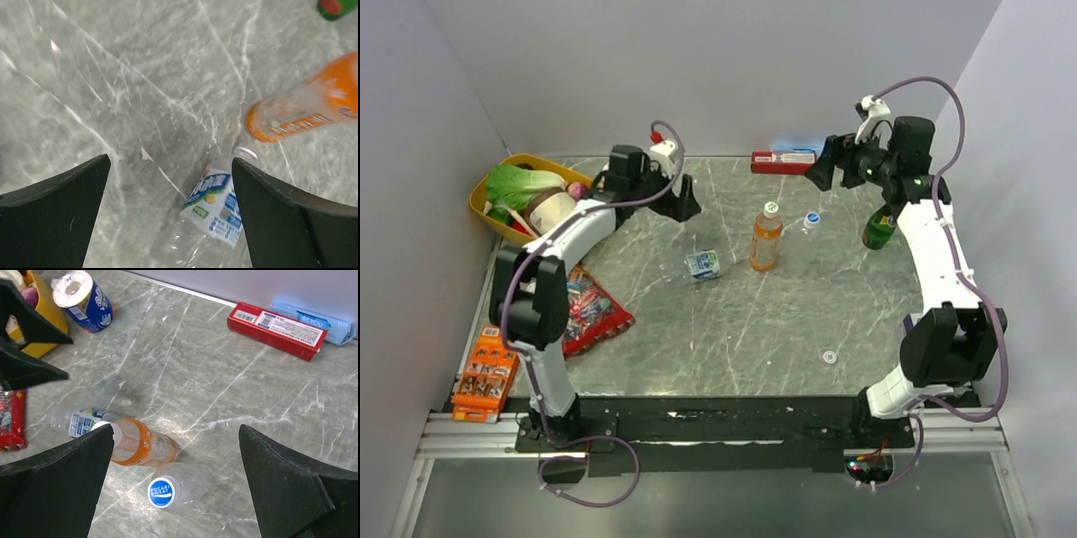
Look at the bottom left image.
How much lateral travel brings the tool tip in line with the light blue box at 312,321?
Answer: The side offset from the fingertips to the light blue box at 312,321 works out to 26.2 centimeters to the right.
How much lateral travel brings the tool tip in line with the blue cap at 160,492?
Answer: The side offset from the fingertips to the blue cap at 160,492 works out to 1.7 centimeters to the left.
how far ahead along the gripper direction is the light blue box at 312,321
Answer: Counting only the direction the gripper points, the light blue box at 312,321 is ahead of the jaw tips by 32.6 centimeters.
